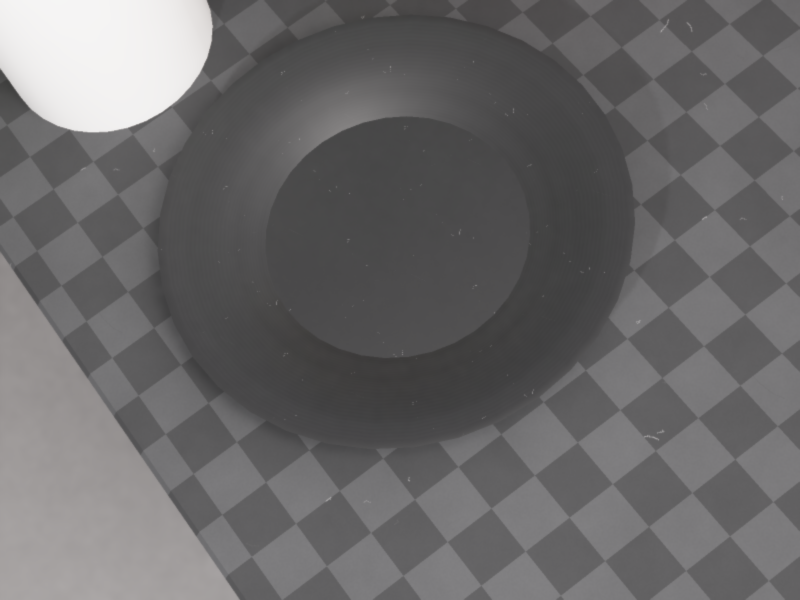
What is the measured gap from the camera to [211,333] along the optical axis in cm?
55.1

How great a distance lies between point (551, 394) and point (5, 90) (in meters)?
0.271

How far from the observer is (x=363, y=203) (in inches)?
22.70

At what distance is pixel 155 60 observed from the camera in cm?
58.3

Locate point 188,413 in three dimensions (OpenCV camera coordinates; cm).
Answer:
(-8.1, 4.3, 55.6)

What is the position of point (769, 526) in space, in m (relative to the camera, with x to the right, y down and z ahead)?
(0.129, 0.079, 0.511)

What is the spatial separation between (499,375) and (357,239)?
8.3 centimetres

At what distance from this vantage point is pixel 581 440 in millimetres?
532

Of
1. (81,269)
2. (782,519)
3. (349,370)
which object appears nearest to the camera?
(782,519)

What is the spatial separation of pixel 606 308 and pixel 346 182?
0.119 m

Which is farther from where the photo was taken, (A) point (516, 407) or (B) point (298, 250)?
(B) point (298, 250)

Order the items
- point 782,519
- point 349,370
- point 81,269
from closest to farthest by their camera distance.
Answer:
point 782,519 < point 349,370 < point 81,269

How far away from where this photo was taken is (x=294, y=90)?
591 millimetres

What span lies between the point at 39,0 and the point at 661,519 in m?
0.289

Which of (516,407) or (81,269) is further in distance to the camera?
(81,269)

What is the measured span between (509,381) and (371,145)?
12.0cm

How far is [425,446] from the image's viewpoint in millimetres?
539

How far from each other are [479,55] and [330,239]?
96mm

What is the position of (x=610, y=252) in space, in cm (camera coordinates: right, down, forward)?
(7.8, -1.8, 54.2)

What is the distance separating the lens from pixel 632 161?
0.573 meters

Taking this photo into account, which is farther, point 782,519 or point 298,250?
point 298,250

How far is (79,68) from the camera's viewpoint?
0.566 meters

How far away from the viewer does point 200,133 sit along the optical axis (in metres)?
0.584
